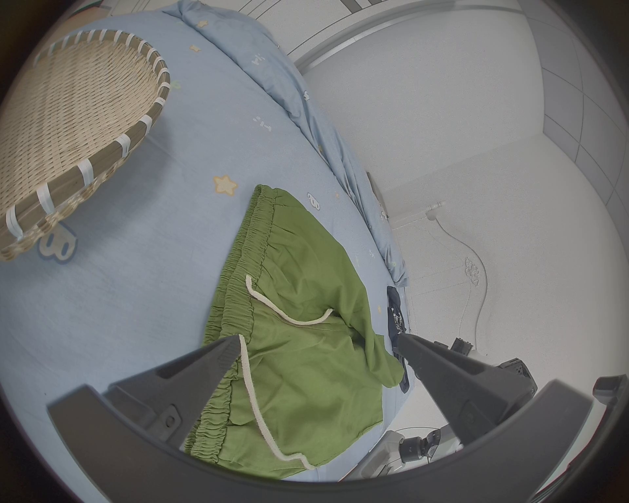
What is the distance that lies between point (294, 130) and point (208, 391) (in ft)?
1.989

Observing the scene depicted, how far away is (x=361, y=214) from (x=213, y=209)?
68.2 cm

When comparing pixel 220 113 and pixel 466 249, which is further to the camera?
pixel 466 249

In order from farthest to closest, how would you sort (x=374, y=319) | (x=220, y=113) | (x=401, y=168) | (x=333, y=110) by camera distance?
(x=401, y=168) > (x=333, y=110) > (x=374, y=319) > (x=220, y=113)

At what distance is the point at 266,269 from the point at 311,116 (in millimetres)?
565

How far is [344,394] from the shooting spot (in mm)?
258

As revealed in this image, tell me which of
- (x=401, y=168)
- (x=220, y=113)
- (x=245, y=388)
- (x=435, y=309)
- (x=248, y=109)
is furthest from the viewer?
(x=401, y=168)

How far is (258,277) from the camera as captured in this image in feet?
0.614

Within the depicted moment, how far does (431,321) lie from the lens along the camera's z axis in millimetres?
1015

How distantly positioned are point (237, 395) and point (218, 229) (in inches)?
7.01

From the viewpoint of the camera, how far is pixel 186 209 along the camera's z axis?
0.506 ft

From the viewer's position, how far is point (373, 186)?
4.987 ft

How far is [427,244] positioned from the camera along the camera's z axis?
129.3 centimetres

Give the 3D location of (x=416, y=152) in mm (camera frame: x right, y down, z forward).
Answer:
(1064, -1031, 1429)

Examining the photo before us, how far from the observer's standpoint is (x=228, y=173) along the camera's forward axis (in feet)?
0.705

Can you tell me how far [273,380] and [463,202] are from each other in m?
1.889

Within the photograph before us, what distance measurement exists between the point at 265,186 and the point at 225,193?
0.062 meters

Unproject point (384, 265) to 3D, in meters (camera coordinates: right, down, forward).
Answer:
(0.369, 0.070, 0.851)

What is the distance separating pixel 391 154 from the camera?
1.489m

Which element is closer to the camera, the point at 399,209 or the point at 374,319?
the point at 374,319

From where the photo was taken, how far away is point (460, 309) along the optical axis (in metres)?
0.920

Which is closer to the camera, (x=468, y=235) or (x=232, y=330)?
(x=232, y=330)

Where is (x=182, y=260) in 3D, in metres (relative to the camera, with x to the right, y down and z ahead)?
(-0.128, 0.009, 0.139)
